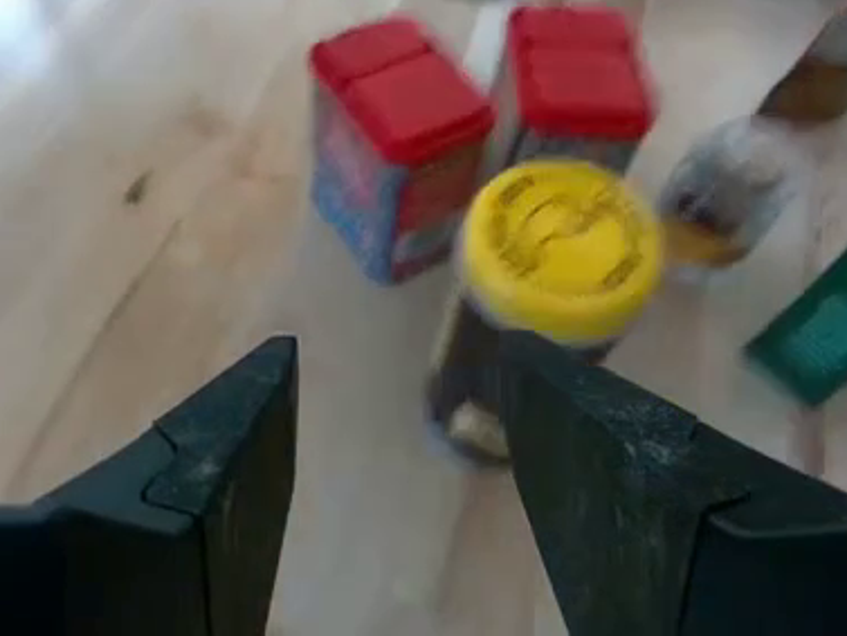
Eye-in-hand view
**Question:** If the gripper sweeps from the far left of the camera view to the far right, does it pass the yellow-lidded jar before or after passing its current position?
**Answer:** After.

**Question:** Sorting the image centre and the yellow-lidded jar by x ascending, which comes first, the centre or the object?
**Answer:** The centre.

